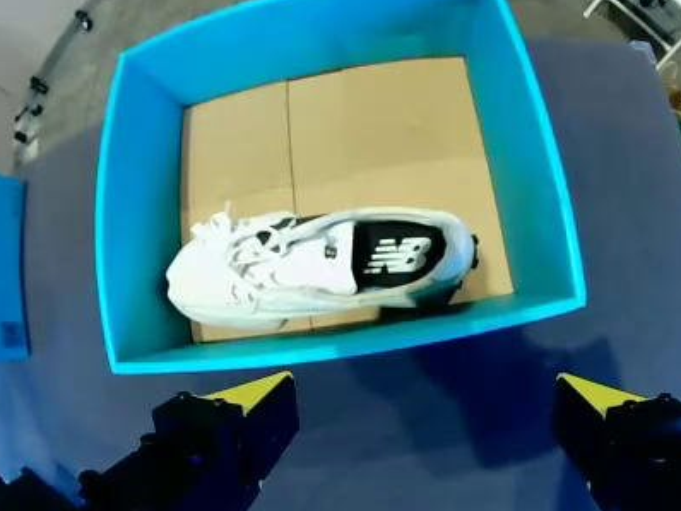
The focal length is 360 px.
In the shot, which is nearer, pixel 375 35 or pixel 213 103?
pixel 375 35

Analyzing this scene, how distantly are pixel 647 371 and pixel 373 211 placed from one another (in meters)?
0.39

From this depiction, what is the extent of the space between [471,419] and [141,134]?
45.7 centimetres

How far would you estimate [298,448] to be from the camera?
0.36 meters

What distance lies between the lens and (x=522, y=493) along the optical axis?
0.32 metres

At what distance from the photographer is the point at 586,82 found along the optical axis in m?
0.35

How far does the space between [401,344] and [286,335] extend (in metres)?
0.16

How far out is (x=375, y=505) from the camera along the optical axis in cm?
34.1

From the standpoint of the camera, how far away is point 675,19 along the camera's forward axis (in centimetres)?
102.3

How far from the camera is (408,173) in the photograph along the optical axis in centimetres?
36.5

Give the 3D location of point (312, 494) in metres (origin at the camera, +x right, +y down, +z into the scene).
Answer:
(-0.049, 0.275, 0.353)

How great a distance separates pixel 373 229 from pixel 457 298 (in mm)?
118

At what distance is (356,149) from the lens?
0.37 m

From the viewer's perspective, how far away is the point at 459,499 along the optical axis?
327 mm

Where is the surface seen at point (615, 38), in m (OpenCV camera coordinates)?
(1.209, -1.048, 1.086)

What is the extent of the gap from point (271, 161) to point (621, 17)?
1.93m

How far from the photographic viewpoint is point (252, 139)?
392mm

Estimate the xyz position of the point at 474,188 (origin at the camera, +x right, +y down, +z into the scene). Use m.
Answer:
(0.139, -0.071, 0.353)

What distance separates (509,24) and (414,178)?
0.601ft

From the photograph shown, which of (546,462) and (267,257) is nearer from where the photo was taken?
(267,257)
